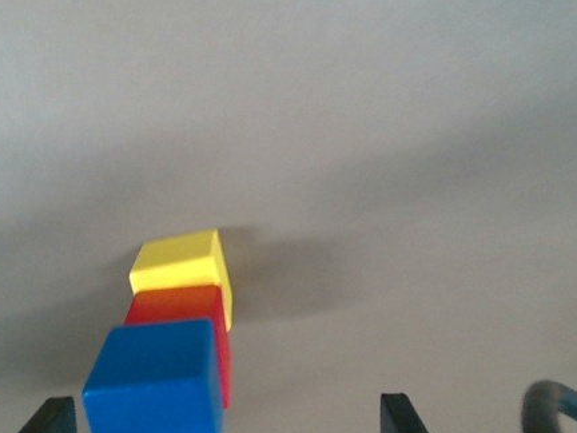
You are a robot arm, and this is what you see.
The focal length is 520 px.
the blue block @ (156, 418) lateral displacement from the gripper axis: left by 1.2 inches
the yellow cube @ (179, 261) lateral displacement from the gripper axis: left by 1.4 inches
the blue block @ (156, 418) distance along gripper axis: 1.6 inches
fingertip plane to the yellow cube @ (179, 261): 5.1 inches
wrist frame vert delta from the gripper axis to the blue block @ (156, 418): down by 1.1 inches
